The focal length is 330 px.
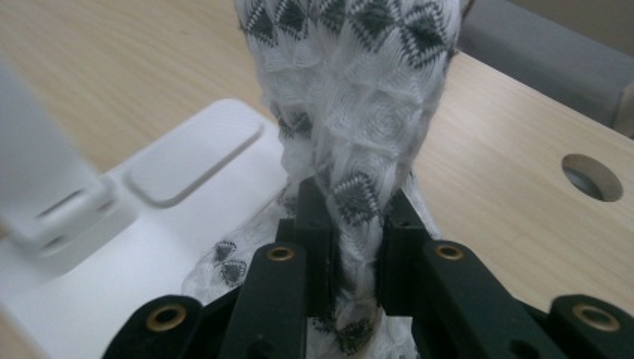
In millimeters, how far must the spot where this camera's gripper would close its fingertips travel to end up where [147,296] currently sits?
109

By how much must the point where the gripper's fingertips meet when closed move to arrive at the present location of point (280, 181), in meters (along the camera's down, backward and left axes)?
(-0.005, -0.087, 0.031)

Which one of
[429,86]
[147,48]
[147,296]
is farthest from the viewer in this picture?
[147,48]

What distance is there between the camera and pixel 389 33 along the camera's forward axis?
66mm

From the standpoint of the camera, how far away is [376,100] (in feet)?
0.235

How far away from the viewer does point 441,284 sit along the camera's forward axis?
0.200 feet

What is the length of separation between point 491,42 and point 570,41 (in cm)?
54.0

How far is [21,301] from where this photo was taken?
143 mm

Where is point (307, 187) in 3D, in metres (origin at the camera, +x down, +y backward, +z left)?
(0.002, -0.093, 0.003)

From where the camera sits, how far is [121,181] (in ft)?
0.584

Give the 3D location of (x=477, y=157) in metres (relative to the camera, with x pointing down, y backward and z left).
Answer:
(-0.017, -0.260, -0.129)

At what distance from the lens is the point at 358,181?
0.248 ft

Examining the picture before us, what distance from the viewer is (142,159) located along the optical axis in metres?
0.188

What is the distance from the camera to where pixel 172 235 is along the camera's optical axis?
0.170 metres

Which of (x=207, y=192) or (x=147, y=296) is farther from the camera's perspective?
(x=207, y=192)

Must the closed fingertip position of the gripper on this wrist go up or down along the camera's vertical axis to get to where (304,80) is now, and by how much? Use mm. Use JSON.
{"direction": "up", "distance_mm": 32}

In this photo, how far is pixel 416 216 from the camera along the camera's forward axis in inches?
3.09

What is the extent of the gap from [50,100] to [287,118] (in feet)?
0.764

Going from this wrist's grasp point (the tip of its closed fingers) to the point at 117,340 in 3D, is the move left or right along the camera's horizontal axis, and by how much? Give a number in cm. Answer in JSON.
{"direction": "left", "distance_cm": 4.1}

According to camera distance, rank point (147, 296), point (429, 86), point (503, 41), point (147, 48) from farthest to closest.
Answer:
point (503, 41)
point (147, 48)
point (147, 296)
point (429, 86)

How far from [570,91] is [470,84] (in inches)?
64.78

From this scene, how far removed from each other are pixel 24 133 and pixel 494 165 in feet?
0.942

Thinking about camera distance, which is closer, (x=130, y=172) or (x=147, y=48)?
(x=130, y=172)

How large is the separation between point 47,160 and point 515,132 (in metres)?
0.326

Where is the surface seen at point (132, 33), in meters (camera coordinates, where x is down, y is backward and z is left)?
(-0.131, -0.289, 0.165)

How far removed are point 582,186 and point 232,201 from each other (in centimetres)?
27.2
